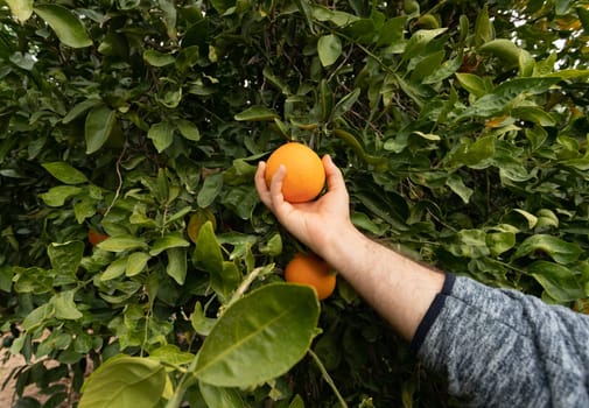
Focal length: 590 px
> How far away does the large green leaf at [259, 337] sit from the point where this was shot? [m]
0.472 m from the camera.
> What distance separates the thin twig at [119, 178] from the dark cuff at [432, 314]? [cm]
51.3 cm or so.
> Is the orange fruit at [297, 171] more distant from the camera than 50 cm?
yes
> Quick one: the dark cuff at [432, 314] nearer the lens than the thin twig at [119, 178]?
yes
